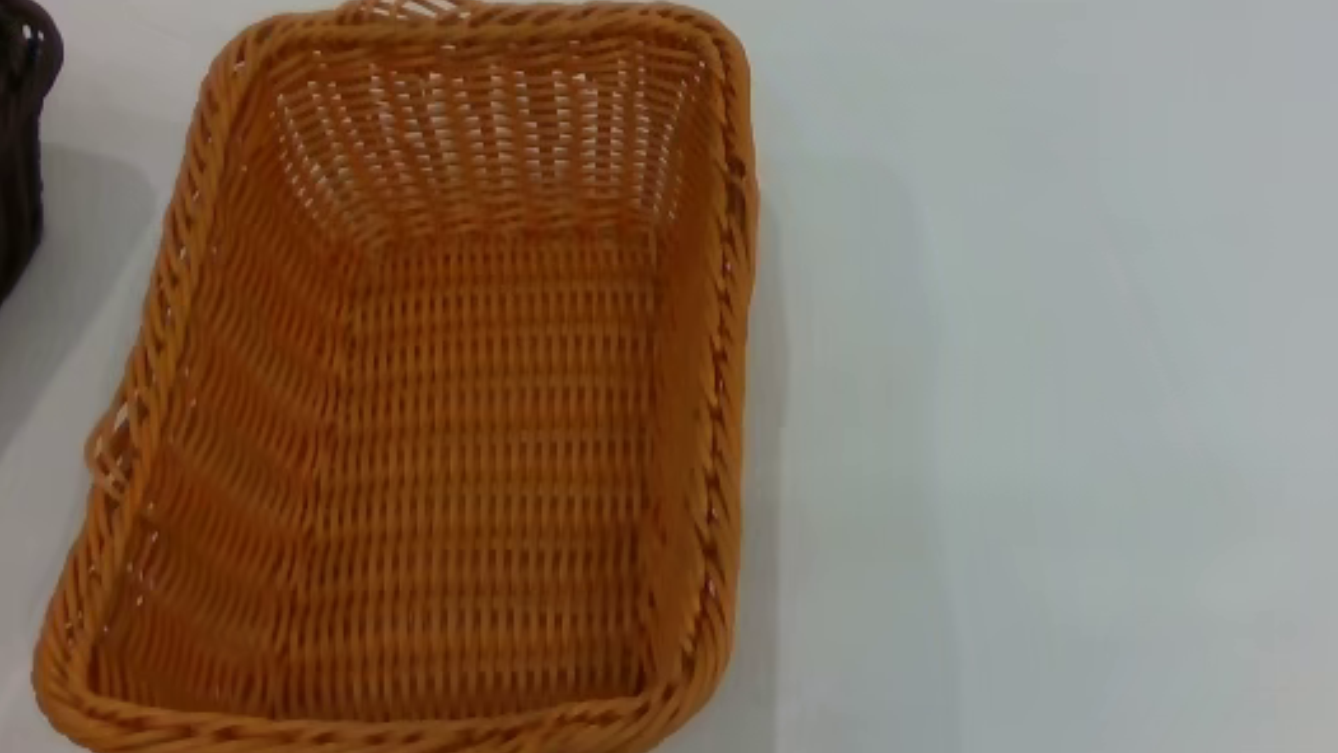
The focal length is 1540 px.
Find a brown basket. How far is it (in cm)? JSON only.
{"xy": [418, 382], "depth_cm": 57.9}
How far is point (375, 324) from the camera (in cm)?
59.5
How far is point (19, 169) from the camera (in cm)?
59.7
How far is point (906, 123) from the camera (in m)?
0.64
